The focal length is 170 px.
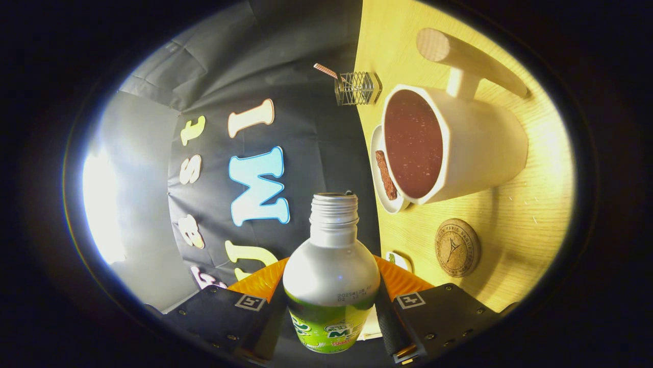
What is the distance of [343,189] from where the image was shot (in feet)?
2.02

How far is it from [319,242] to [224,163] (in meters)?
0.79

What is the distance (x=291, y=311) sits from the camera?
0.09m

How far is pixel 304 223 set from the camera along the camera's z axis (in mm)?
622

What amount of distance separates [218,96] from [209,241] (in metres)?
0.97

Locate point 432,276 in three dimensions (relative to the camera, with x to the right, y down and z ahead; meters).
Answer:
(0.163, 0.160, 0.201)

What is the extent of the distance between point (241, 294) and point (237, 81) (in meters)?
1.08

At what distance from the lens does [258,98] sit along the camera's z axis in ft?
2.19

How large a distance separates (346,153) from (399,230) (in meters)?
0.39

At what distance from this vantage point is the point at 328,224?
0.309 ft

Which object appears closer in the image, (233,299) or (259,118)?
(233,299)

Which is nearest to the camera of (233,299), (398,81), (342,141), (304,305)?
(233,299)

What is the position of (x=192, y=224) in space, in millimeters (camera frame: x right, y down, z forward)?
(-796, 223, 687)

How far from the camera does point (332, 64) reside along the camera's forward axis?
0.61 metres

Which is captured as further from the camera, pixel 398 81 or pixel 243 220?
pixel 243 220

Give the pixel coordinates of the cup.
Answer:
(449,143)

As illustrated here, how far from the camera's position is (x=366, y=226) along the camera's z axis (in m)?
0.60

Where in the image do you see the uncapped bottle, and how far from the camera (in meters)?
[331, 276], 0.083 meters

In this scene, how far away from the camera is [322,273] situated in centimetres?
8.5
